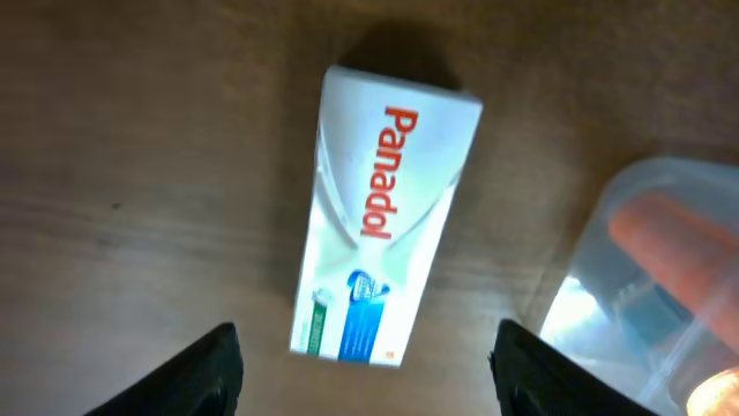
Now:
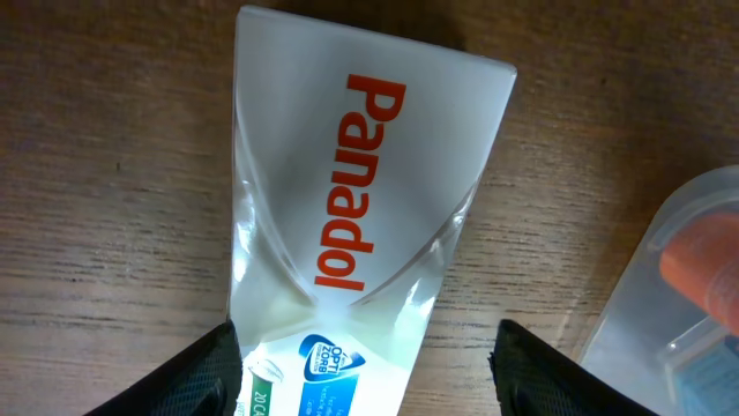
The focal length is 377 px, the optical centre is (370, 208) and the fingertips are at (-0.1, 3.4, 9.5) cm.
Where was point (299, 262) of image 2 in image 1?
[351, 220]
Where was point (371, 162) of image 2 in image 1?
[397, 156]
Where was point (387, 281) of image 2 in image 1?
[406, 232]
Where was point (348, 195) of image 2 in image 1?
[383, 177]
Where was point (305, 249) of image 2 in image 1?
[355, 211]
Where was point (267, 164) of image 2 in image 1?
[335, 157]
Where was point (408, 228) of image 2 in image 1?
[419, 197]
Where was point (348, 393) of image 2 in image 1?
[378, 314]
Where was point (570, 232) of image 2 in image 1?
[544, 203]
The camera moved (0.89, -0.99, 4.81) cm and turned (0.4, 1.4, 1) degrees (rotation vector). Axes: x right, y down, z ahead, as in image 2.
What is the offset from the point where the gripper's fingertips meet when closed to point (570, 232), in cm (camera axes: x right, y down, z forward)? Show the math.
Same point in image 1: (544, 203)
Lens distortion: small
Corrected for the turn = (544, 203) rotated by (-0.4, -1.4, -1) degrees = (533, 203)
Parallax in x = 533 − 570 = -37 px
Pixels from centre = 533 − 370 = 163 px
Depth = (focal length × move right − pixels from centre × move ahead) ÷ parallax = (377 × 0.89 − 163 × 4.81) ÷ (-37) = (335.53 − 784.03) ÷ (-37) = -448.5 ÷ (-37) = 12.1 cm
Right of the camera = (x − centre x) × depth ÷ focal length = (570 − 370) × 12.1 ÷ 377 = 6.4 cm
Down from the camera = (y − centre y) × depth ÷ focal length = (232 − 208) × 12.1 ÷ 377 = 0.8 cm
Offset = (right, down, depth) − fingertips = (6.4, 0.8, 12.1) − (-0.1, 3.4, 9.5) = (6.5, -2.6, 2.6) cm
Is that point where the fingertips would close? no
